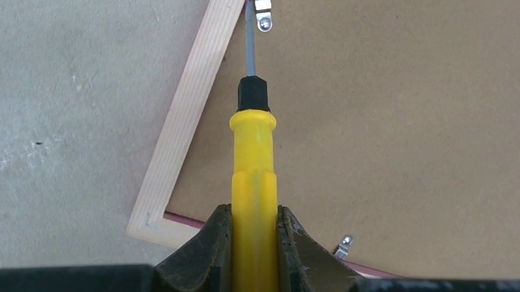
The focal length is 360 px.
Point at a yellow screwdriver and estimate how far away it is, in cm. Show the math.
Location: (253, 165)
Edge pixels: (234, 167), (273, 166)
Size in the image = √((273 − 234)² + (167 − 166)²) = 39 px
Real size ≈ 1.4 cm
Depth = focal length × real size / size in the image = 360 × 1.4 / 39 = 12.9 cm
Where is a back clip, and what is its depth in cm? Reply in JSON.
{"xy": [261, 8], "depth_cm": 18.7}
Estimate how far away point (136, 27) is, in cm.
18.1
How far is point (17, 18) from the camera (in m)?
0.17
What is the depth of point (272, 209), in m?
0.12
